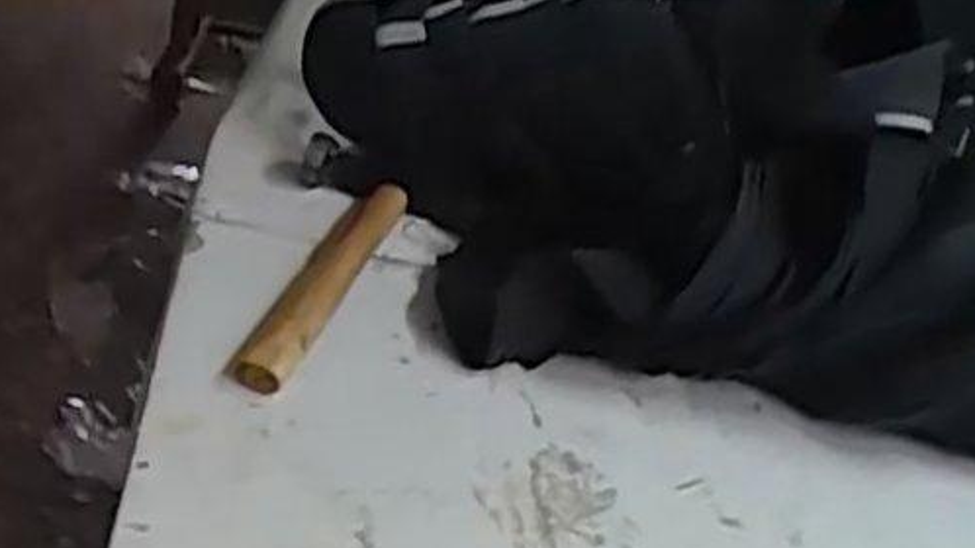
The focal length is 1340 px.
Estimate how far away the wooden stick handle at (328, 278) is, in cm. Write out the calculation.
Edges: (395, 186), (245, 388)
Real size ≈ 14.7 cm
Apparent size = sqrt((395 - 245)^2 + (388 - 186)^2) = 252 px
Distance from the camera = focal length * real size / apparent size = 1340 * 14.7 / 252 = 78.2 cm
